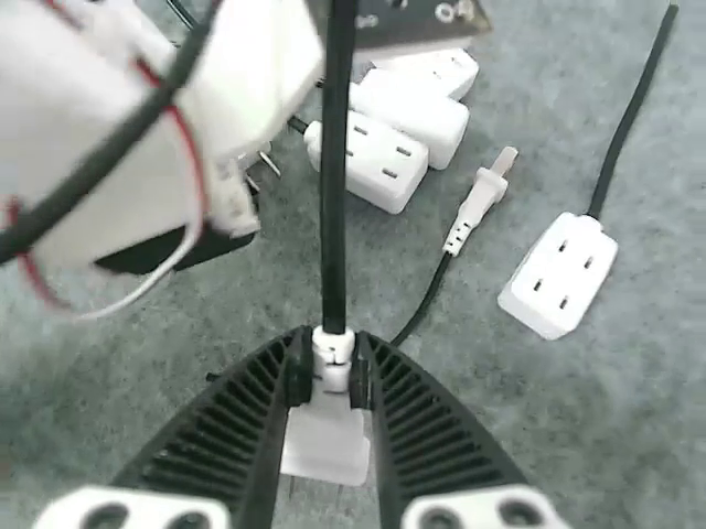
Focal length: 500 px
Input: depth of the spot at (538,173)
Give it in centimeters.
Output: approx. 24.2 cm
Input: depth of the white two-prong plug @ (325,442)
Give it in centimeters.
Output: approx. 12.9 cm
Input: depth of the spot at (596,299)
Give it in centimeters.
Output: approx. 22.6 cm
